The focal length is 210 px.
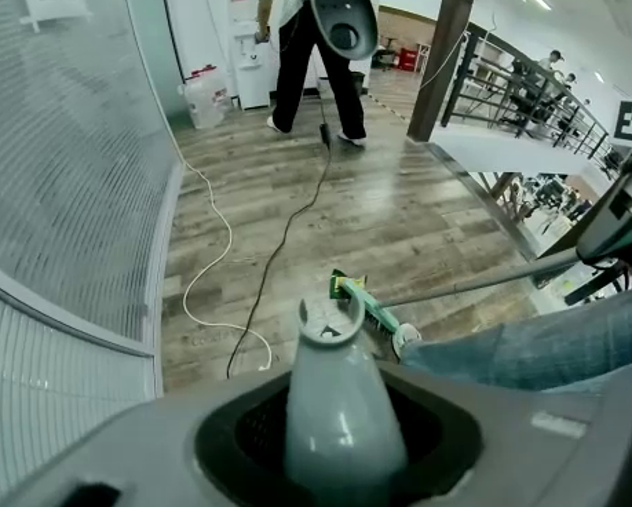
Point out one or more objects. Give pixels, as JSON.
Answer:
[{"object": "grey dustpan handle", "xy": [328, 396]}, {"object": "person", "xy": [310, 25]}]

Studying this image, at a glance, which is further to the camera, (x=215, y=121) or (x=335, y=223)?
(x=215, y=121)

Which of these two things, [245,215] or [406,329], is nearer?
[406,329]

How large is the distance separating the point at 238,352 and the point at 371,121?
2.008 metres

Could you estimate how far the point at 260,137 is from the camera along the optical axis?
1490 mm

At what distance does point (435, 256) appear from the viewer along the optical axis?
2.869 ft

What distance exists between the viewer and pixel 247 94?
5.719 feet

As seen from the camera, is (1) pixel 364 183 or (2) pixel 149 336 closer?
(2) pixel 149 336

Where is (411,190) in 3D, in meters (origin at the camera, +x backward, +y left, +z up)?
(-1.131, -0.558, 0.376)

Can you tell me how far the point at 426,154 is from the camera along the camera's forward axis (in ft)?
4.542

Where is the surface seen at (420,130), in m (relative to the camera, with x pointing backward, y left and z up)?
(-1.408, -0.821, 0.995)

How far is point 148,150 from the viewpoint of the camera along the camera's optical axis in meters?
0.843

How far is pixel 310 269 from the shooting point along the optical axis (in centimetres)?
84.5

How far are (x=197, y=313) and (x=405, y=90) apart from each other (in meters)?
3.698

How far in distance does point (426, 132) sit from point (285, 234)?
1.451 meters

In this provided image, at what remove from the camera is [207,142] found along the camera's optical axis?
148.9cm

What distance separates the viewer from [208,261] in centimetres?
87.2

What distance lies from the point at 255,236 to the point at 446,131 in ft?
5.910
